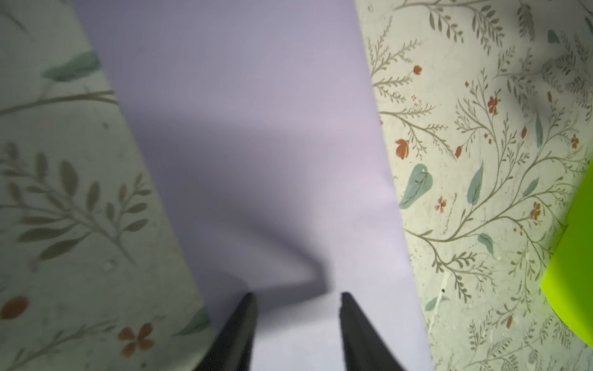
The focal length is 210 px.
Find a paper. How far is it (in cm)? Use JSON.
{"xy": [241, 81], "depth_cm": 9.2}
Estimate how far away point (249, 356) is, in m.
0.085
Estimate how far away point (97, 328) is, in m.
0.080
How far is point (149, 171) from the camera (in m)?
0.082
